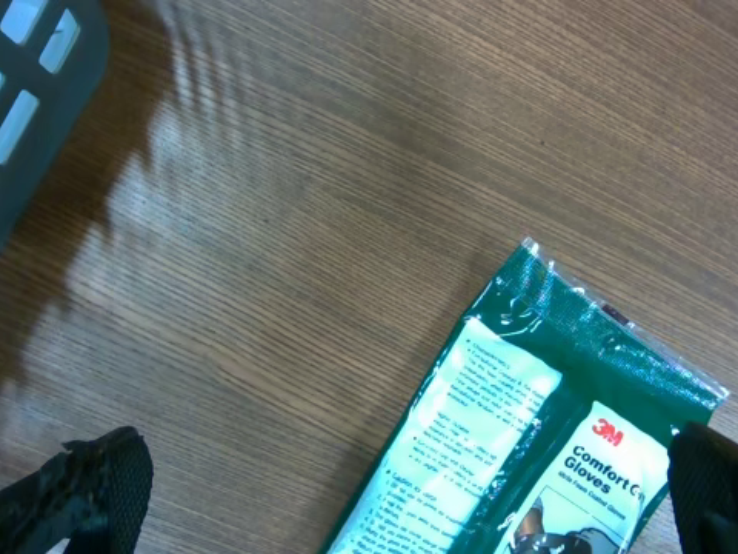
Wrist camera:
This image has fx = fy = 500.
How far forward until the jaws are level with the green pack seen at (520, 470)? About 100 millimetres along the axis.
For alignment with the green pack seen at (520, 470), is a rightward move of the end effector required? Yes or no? yes
